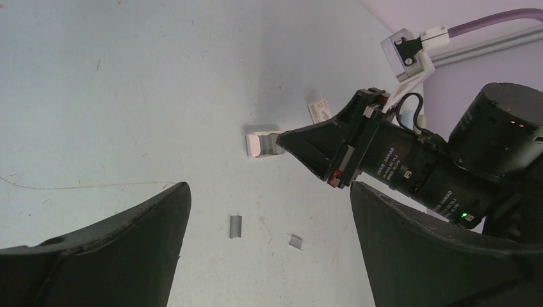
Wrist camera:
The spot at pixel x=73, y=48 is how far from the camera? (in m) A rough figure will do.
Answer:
0.23
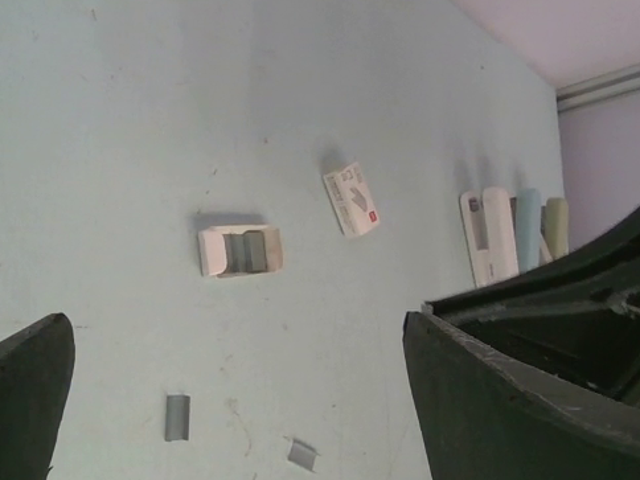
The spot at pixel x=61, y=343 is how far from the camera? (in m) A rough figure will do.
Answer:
0.13
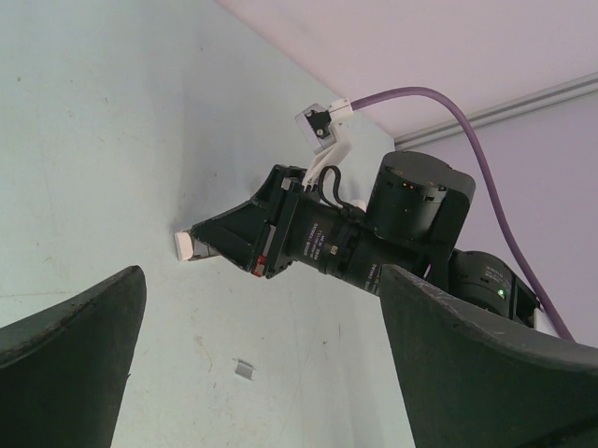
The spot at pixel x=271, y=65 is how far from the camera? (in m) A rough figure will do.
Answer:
0.61
